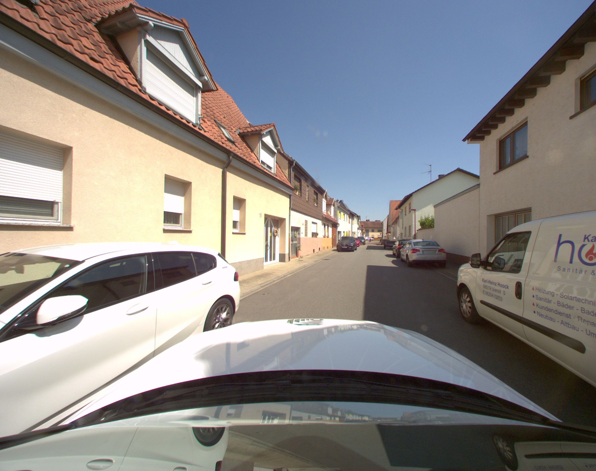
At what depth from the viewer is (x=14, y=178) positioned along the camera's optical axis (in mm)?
3244

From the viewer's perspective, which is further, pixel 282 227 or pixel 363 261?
pixel 363 261

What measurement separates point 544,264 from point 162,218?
21.6 ft

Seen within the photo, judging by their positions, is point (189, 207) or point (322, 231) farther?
point (322, 231)

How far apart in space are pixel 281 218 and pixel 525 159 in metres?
9.99

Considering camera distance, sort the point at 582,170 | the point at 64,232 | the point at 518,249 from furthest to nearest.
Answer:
the point at 582,170
the point at 64,232
the point at 518,249

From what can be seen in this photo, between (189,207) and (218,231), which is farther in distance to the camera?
(218,231)

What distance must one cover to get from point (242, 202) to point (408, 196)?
21783mm

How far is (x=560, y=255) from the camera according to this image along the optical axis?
2.19m

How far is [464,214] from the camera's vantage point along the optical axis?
1149cm

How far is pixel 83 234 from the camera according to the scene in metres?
3.80

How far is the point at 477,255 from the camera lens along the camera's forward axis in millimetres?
3538

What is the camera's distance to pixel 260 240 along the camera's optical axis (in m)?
9.83

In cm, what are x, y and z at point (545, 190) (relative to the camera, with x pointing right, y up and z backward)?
(679, 119, -622)

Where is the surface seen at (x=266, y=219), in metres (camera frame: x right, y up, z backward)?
(-1.82, 0.72, -11.28)

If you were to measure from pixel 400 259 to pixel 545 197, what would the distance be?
9.42 metres

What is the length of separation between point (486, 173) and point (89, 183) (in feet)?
42.1

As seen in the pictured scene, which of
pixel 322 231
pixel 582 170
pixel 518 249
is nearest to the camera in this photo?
pixel 518 249

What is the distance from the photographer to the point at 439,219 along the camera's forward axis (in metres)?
15.9

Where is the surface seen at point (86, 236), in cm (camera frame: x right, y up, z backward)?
(-374, -4, -387)

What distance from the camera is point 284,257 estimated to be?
12.8 metres

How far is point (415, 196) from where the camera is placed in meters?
25.2

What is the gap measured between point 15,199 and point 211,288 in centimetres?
321
